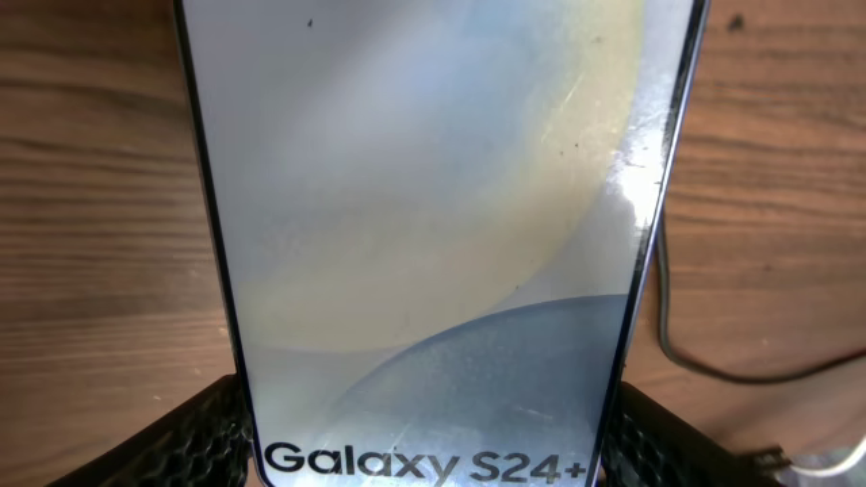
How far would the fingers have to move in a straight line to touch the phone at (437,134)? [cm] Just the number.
5.9
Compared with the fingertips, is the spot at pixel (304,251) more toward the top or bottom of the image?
top
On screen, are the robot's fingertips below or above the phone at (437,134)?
below
